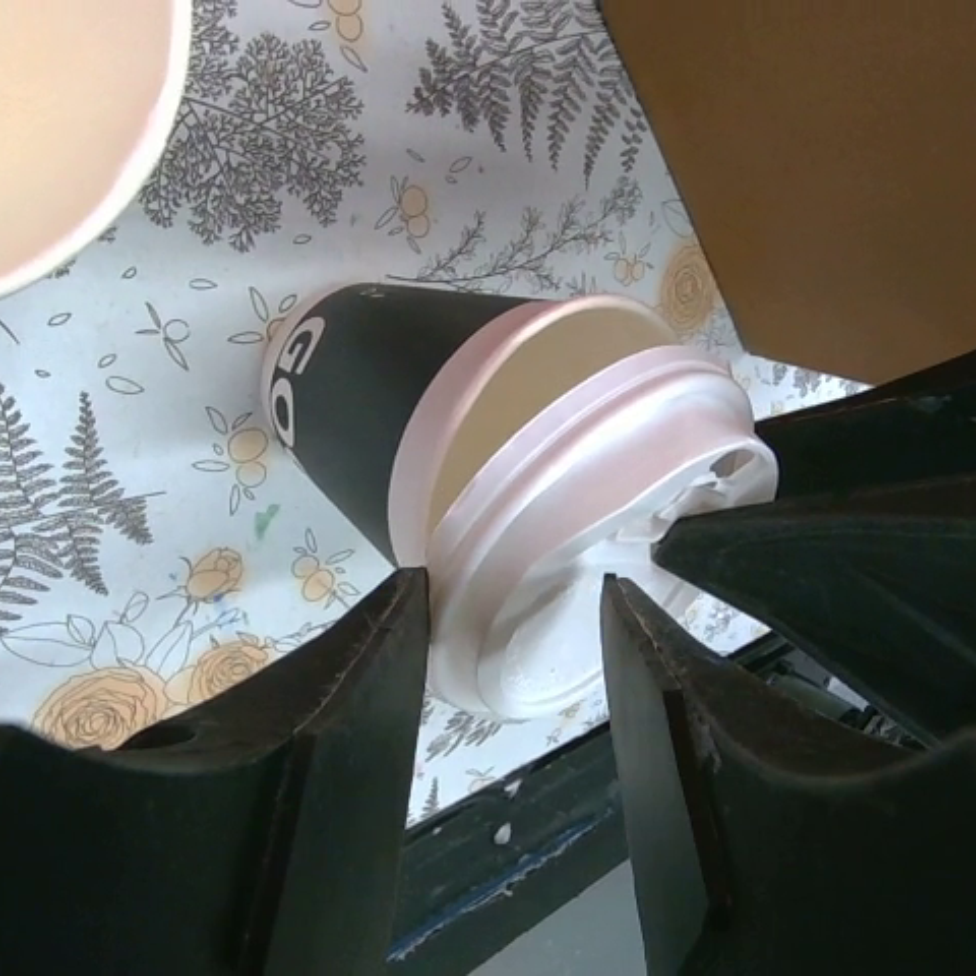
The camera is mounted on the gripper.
[INFO] lateral correction for the lid near (649, 446): Right.
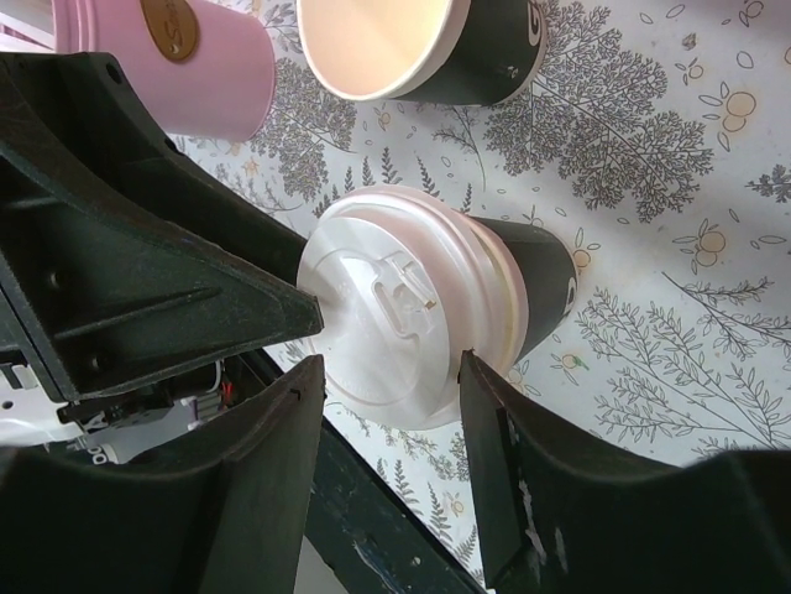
[INFO] lateral correction for the cup near (451, 52): Right.
